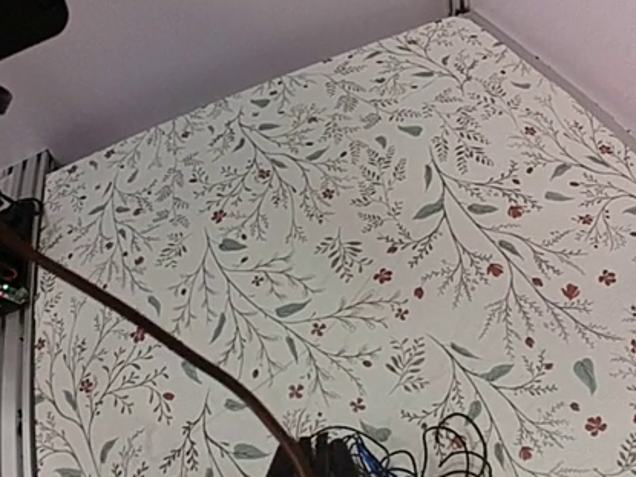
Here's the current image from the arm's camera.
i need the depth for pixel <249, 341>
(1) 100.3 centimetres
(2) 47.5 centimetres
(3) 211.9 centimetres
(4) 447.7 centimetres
2
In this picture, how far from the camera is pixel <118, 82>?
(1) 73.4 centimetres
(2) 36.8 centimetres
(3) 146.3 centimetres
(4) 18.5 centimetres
1
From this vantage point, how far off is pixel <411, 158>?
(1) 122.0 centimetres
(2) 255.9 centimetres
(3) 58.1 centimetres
3
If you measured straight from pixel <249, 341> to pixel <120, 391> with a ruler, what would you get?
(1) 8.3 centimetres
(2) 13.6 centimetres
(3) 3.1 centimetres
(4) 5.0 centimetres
2
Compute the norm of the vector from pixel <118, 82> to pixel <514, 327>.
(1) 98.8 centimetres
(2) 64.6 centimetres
2
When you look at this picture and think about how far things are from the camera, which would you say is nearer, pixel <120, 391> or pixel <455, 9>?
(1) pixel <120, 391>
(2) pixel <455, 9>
1
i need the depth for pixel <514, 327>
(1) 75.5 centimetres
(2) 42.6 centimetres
2
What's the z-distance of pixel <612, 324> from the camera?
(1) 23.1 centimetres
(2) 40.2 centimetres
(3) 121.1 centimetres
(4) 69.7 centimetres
2
